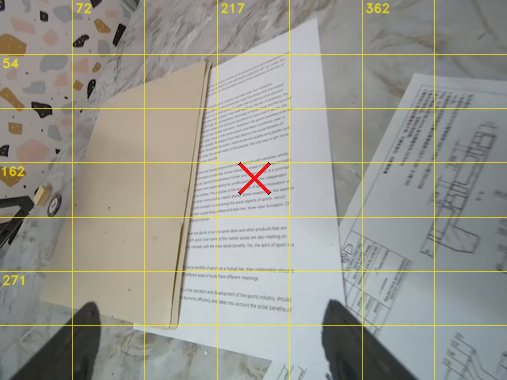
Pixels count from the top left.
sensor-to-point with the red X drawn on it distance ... 26.4 centimeters
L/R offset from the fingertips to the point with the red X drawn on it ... right 4.3 centimeters
